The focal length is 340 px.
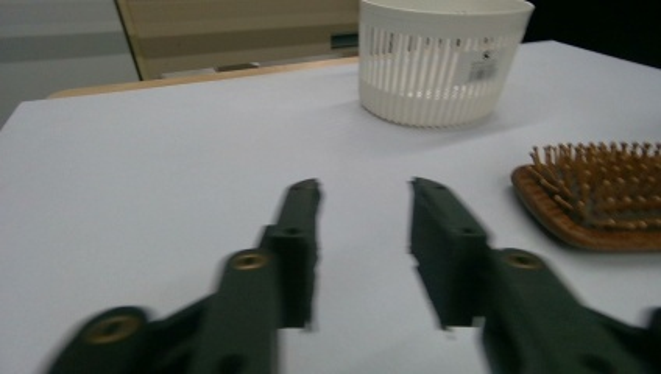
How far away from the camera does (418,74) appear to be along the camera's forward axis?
0.287 metres

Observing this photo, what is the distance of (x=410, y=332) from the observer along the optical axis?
152 millimetres

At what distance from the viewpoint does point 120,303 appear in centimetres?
16.1

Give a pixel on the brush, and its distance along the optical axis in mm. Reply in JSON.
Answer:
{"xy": [597, 194], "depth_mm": 197}

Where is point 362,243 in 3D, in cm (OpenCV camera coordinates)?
(1.9, 3.3, 19.7)

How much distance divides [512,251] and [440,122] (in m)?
0.262

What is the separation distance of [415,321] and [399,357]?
2.0 centimetres

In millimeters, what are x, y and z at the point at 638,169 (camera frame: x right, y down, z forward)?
(191, -11, 207)

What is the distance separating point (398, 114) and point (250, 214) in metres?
0.176

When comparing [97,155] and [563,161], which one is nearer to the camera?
[563,161]

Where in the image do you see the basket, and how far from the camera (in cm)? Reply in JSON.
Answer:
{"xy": [440, 66], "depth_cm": 28.0}

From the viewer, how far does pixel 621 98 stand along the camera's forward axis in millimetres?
398

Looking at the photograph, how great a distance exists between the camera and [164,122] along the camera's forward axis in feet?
1.051

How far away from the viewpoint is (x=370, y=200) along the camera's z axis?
0.758 ft

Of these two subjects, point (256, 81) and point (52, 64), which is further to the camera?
point (52, 64)

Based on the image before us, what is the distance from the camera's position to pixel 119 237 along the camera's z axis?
196mm

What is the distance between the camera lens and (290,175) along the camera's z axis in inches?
9.96

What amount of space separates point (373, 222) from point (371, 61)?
0.550 ft

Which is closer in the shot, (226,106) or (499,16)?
(499,16)
